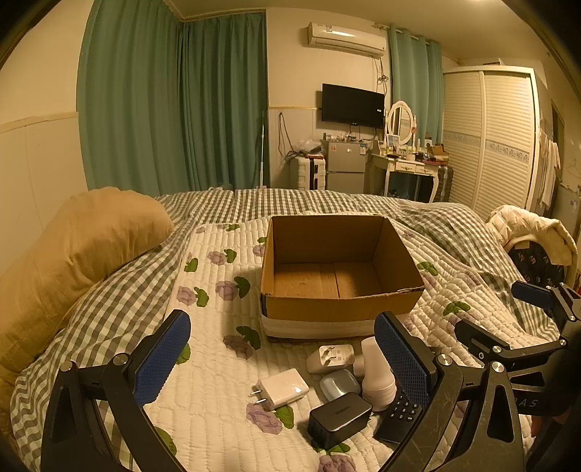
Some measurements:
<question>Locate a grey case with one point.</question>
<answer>(340, 384)</answer>
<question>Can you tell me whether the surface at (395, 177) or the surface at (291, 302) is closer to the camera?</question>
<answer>the surface at (291, 302)</answer>
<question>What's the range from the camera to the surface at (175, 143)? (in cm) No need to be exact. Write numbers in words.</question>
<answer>one hundred eighty-seven centimetres</answer>
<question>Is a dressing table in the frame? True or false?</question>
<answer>true</answer>
